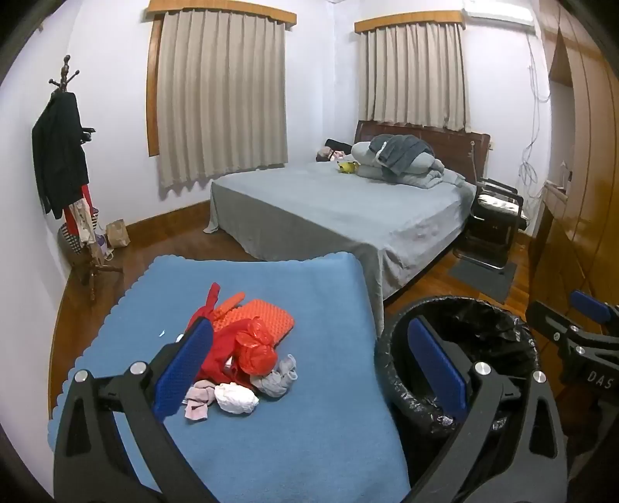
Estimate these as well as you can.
### Distance from the white crumpled wad at pixel <236, 398> to pixel <144, 308>?
A. 75.6 centimetres B. 17.1 centimetres C. 35.9 centimetres
C

### More than 10 centimetres between the camera and the pink scrap at pixel <197, 402>?
A. No B. Yes
B

### From this vantage point, how far off is the red plastic bag at pixel <253, 350>?
A. 4.1 centimetres B. 28.6 centimetres C. 7.9 centimetres D. 15.0 centimetres
B

### Which sits closer to the camera, the white crumpled wad at pixel <236, 398> or the black chair at pixel <495, 221>, in this frame?
A. the white crumpled wad B. the black chair
A

### Quick one: depth of pixel <320, 127>?
A. 199.7 centimetres B. 80.2 centimetres C. 315.0 centimetres D. 126.6 centimetres
C

### How far is it from the red plastic bag at pixel <253, 350> over to the blue cloth-covered table at pixel <310, 425>?
A. 42.4 centimetres B. 23.5 centimetres C. 13.1 centimetres D. 76.4 centimetres
C

### Work out whether the grey scrap at pixel <278, 377> or pixel <144, 308> is the more distant one.
A. the grey scrap at pixel <278, 377> B. pixel <144, 308>
B

### Given pixel <479, 116> and the blue cloth-covered table at pixel <310, 425>, return the one closer to the camera.
A. pixel <479, 116> B. the blue cloth-covered table at pixel <310, 425>
B

